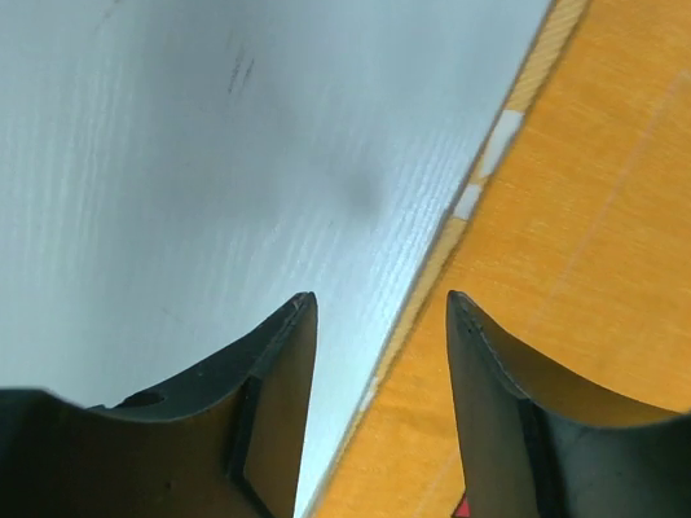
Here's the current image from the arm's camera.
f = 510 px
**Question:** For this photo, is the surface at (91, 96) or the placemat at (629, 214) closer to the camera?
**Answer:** the surface at (91, 96)

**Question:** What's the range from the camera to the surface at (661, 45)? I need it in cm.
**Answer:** 16.0 cm

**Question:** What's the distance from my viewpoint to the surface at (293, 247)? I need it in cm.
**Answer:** 17.4 cm

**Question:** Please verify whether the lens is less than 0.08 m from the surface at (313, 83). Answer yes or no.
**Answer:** no

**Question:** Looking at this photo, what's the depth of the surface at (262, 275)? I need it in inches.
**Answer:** 7.0 in

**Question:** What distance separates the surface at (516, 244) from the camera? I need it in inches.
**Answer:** 7.2 in

